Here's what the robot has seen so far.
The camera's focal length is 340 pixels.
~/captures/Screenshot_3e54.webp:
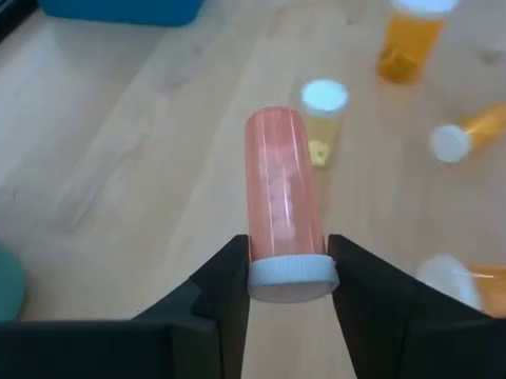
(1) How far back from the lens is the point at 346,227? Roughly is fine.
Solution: Somewhere near 0.22m.
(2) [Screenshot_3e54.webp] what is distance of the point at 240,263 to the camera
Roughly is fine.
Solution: Close to 0.08m.
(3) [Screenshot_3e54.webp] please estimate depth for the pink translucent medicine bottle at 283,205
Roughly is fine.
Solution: Roughly 0.10m.
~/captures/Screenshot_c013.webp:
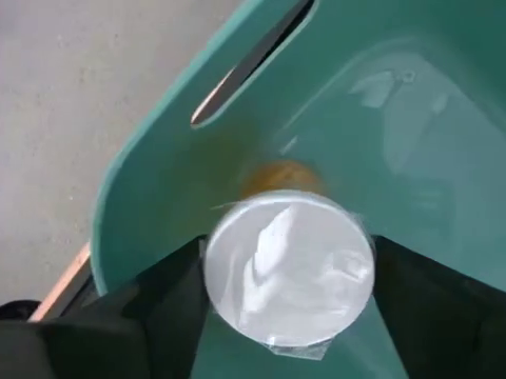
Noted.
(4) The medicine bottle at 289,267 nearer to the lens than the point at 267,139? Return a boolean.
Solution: True
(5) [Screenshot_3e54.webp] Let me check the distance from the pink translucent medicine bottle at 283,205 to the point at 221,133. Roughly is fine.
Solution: They're about 0.18m apart.
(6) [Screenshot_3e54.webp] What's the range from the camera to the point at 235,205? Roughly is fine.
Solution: I'd say 0.23m.
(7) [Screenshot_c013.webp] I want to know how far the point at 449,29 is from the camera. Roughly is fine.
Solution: It's roughly 0.12m from the lens.
